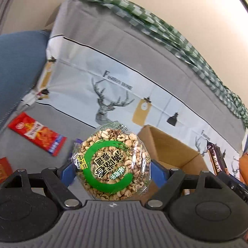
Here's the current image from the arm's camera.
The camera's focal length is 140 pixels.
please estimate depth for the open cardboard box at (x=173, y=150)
44.8 cm
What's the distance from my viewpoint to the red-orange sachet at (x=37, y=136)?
28.4 cm
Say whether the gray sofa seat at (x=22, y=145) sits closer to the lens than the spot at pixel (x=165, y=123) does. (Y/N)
Y
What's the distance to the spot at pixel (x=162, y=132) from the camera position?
39.6 cm
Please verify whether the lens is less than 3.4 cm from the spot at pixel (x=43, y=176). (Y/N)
N
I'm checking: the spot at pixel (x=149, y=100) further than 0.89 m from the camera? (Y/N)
N
